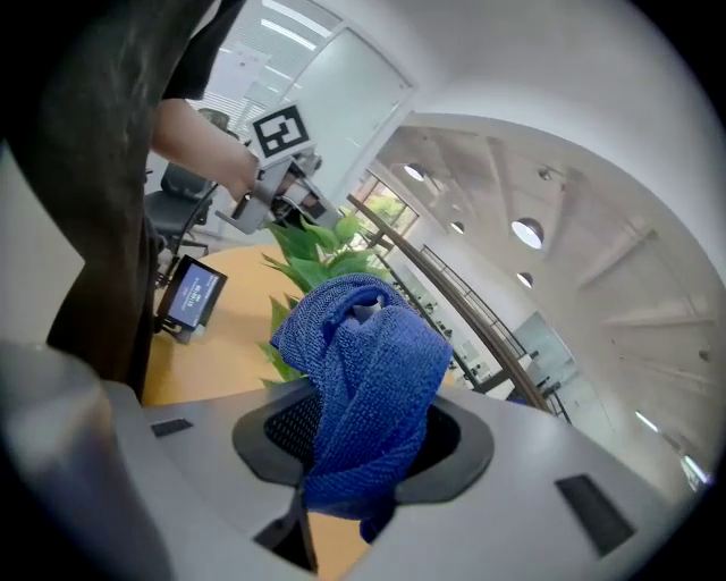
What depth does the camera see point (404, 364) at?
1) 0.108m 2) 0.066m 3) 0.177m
2)
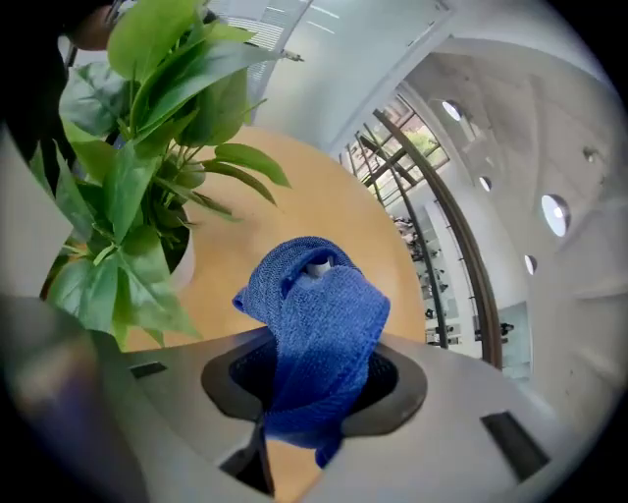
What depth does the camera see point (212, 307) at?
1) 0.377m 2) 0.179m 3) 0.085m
2)
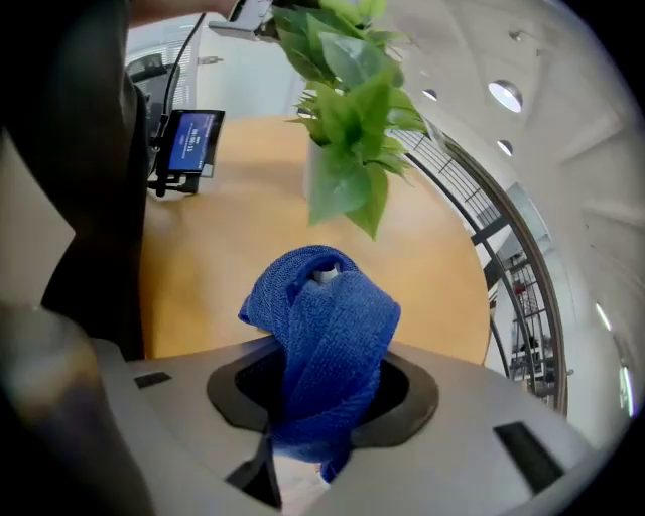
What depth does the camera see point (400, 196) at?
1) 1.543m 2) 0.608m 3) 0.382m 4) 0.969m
3)
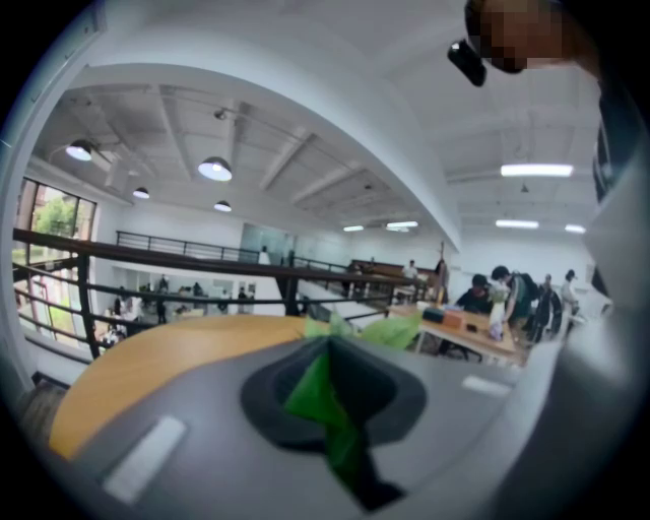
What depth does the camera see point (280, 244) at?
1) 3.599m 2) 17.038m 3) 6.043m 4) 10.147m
3)
